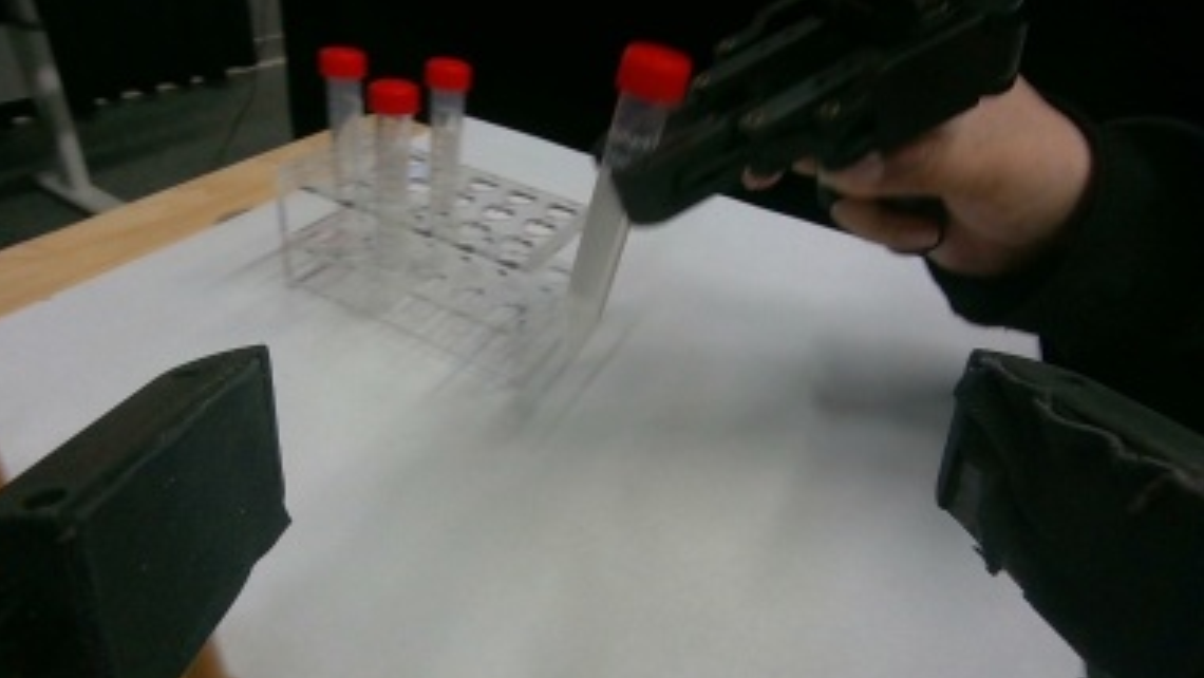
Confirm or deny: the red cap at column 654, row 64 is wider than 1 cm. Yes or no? yes
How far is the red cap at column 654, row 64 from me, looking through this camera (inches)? around 8 in
